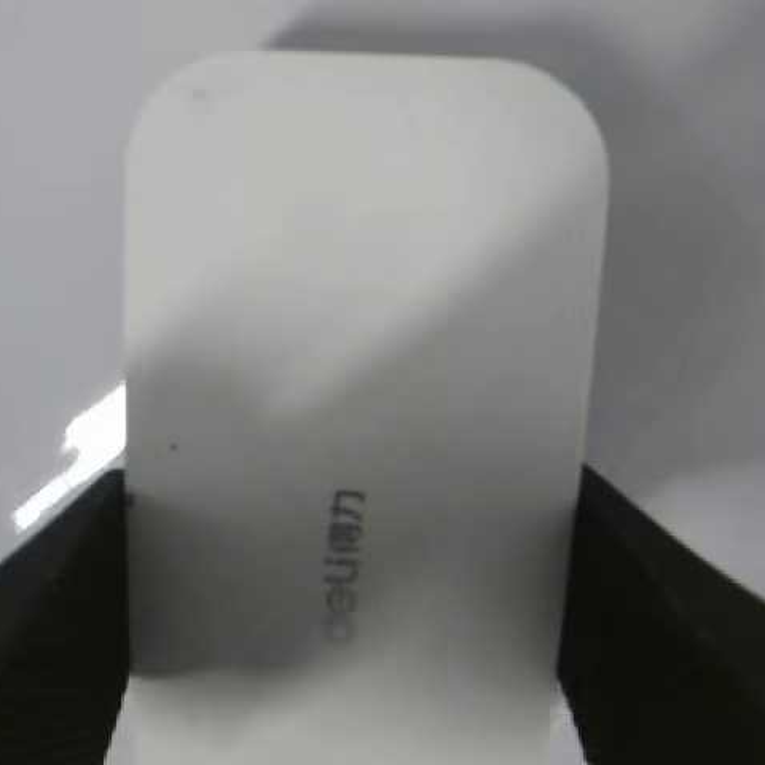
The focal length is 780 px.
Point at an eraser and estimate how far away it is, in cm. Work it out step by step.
Position in the image: (354, 317)
Endpoints: (129, 407), (587, 407)
Apparent size = 587 - 129 = 458 px
True size ≈ 5.9 cm
Depth = focal length × true size / apparent size = 780 × 5.9 / 458 = 10.0 cm
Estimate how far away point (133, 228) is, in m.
0.098
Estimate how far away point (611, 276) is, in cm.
14.3
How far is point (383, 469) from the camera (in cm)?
10.0
